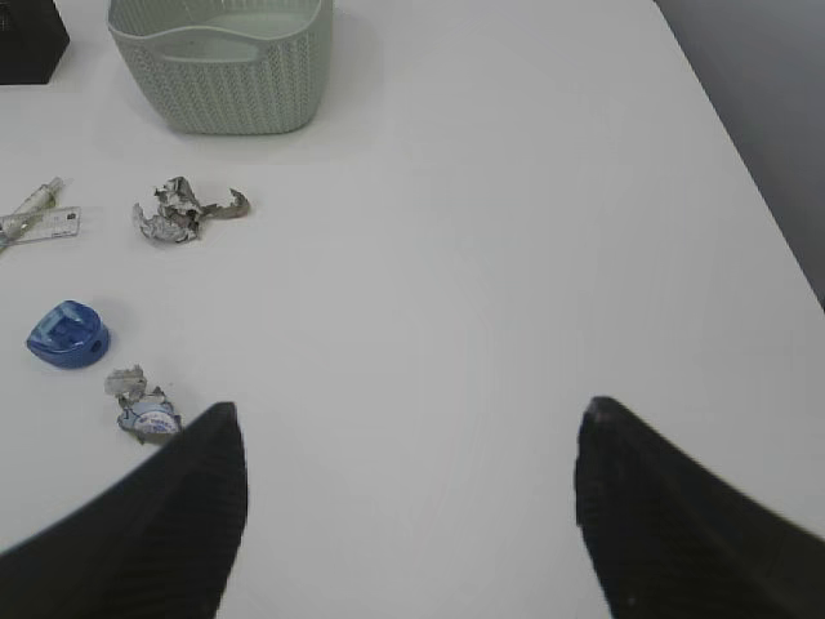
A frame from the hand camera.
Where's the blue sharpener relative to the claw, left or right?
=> Left
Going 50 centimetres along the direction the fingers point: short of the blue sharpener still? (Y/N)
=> N
